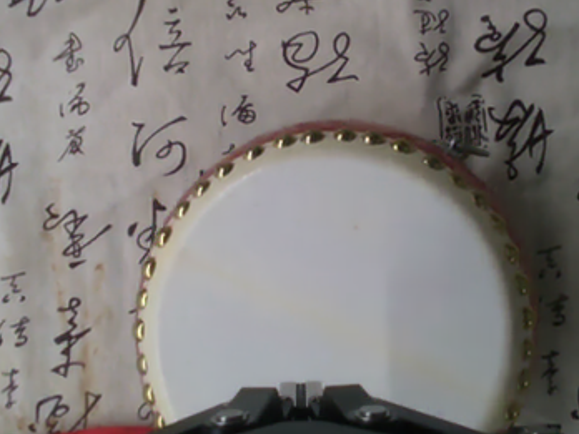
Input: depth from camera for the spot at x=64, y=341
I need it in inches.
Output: ~17.2 in.
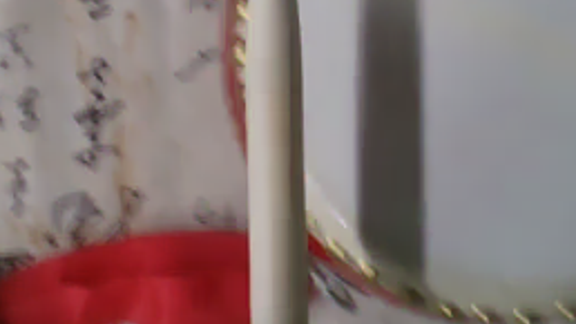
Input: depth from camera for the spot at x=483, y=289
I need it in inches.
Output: ~11.7 in.
